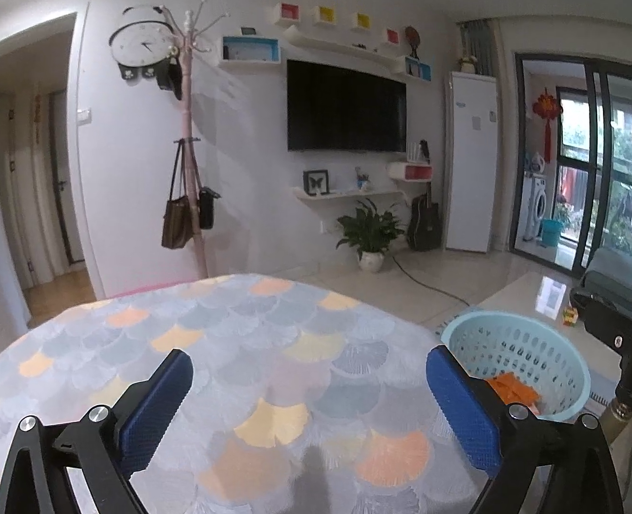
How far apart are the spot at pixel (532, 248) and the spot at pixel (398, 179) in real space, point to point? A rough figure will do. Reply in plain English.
My estimate is 6 ft.
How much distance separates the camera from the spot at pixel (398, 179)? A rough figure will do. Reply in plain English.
The camera is 7 ft from the spot at pixel (398, 179).
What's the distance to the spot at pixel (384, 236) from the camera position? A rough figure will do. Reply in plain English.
Approximately 7 ft.
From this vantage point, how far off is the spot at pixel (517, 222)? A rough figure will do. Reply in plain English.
The camera is 8 ft from the spot at pixel (517, 222).
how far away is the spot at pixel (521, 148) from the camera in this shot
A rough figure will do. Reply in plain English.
About 8 ft.
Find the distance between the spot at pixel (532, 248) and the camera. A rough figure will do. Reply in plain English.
I'd say 9 ft.
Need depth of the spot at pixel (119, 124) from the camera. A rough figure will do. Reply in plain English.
Maybe 4 ft.
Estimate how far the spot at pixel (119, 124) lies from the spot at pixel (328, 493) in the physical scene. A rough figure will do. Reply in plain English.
Approximately 6 ft.
